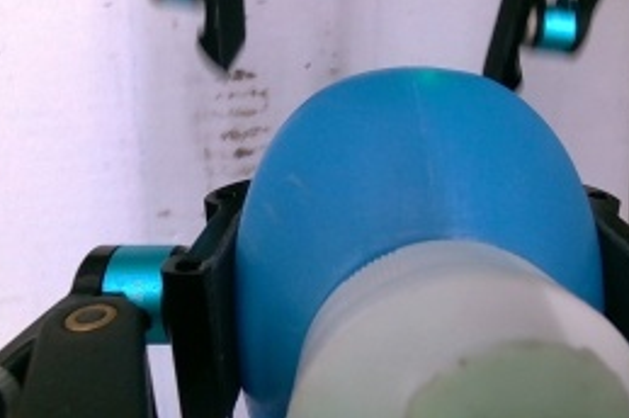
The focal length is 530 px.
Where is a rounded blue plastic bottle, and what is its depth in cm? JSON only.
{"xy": [414, 156], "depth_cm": 8.1}
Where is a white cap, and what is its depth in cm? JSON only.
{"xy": [472, 394], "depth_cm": 5.1}
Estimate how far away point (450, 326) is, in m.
0.054
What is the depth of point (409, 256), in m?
0.069
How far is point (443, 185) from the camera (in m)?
0.079
